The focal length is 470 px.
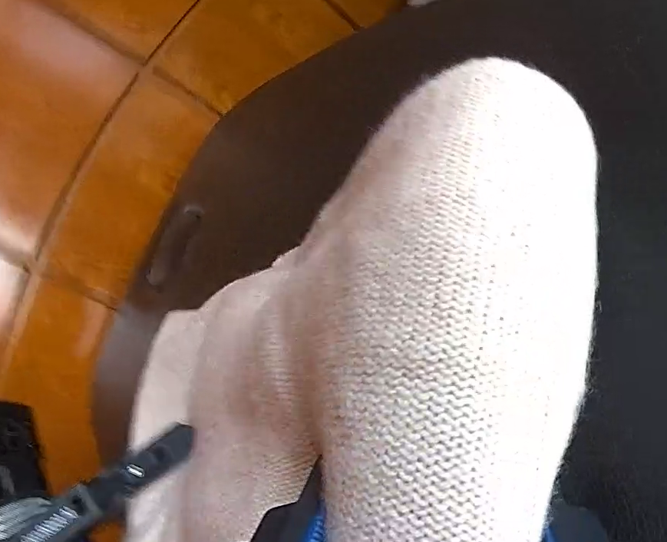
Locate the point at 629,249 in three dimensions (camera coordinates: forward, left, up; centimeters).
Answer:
(13.6, -9.7, 1.0)

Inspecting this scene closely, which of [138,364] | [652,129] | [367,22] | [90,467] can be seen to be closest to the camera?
[652,129]

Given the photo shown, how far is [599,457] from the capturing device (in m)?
0.113

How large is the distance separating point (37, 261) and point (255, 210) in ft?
1.754

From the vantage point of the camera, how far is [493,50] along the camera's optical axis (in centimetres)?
25.3

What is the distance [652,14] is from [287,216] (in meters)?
0.269

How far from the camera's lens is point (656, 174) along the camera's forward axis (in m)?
0.139

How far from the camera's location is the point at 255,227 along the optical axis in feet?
1.260

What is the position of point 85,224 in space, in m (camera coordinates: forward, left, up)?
(0.747, 0.436, 0.093)

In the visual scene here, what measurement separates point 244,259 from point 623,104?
286mm

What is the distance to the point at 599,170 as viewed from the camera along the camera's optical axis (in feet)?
0.524

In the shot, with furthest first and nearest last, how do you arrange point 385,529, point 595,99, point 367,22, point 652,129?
point 367,22 → point 595,99 → point 652,129 → point 385,529

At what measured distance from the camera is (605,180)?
0.156 m

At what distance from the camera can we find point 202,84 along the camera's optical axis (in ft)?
2.767

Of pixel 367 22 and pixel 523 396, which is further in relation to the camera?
pixel 367 22

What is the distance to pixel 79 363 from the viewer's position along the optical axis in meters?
0.750

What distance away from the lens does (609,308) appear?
0.437ft

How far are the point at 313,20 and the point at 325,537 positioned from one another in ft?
3.507

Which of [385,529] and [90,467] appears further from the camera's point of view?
[90,467]

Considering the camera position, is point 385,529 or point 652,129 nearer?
point 385,529

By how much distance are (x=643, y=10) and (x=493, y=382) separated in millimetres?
223

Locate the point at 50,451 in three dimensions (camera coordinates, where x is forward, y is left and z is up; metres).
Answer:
(0.711, 0.537, -0.294)

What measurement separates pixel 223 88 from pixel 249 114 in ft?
1.086
